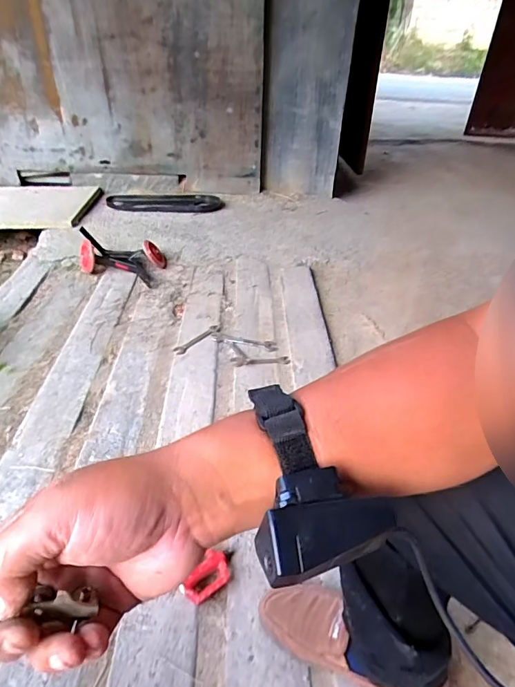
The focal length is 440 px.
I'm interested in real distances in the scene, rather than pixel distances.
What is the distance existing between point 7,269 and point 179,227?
67.3 centimetres

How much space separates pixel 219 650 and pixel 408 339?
56.9 centimetres

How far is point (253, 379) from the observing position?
1.068 m

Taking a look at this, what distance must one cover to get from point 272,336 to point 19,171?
1587 millimetres

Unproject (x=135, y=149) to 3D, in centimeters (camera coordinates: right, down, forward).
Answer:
(-56.4, -89.7, 201.8)

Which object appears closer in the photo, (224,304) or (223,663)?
(223,663)

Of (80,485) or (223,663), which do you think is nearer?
(80,485)

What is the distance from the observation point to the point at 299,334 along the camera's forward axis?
1.222 metres

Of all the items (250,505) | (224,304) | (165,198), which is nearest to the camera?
(250,505)

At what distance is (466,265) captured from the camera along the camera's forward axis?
1599 mm

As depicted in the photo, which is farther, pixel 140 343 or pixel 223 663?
pixel 140 343

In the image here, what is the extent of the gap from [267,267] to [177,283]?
0.325 meters

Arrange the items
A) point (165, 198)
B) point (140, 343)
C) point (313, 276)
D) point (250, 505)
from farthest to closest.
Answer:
1. point (165, 198)
2. point (313, 276)
3. point (140, 343)
4. point (250, 505)

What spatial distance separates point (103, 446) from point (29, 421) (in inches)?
7.73

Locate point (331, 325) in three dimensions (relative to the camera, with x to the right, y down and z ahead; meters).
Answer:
(0.219, -0.052, 1.298)

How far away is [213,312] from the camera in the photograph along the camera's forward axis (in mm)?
1330

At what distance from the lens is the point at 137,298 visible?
1.384 metres

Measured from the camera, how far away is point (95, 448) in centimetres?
86.5

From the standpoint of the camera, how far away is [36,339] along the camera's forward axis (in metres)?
1.169

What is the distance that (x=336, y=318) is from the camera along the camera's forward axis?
52.22 inches

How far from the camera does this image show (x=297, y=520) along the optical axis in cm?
21.5

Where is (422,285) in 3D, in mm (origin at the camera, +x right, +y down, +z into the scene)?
(584, -207, 1545)

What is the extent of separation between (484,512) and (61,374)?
1.000 metres
